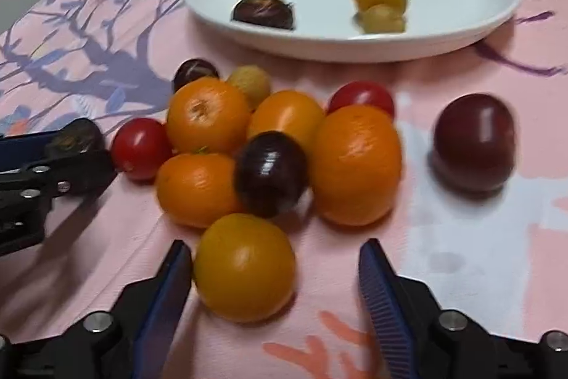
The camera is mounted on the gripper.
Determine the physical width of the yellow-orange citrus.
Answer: 34 millimeters
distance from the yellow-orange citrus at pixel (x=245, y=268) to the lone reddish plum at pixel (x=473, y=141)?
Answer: 96 millimeters
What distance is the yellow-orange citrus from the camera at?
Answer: 114 millimeters
